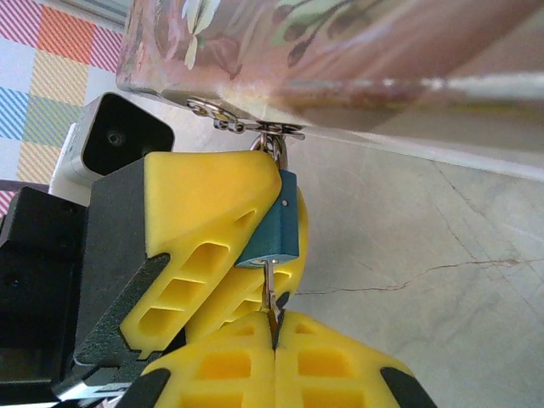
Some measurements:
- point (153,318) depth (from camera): 9.6 cm
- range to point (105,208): 10.3 cm
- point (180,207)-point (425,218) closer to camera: Point (180,207)
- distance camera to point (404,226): 12.4 cm
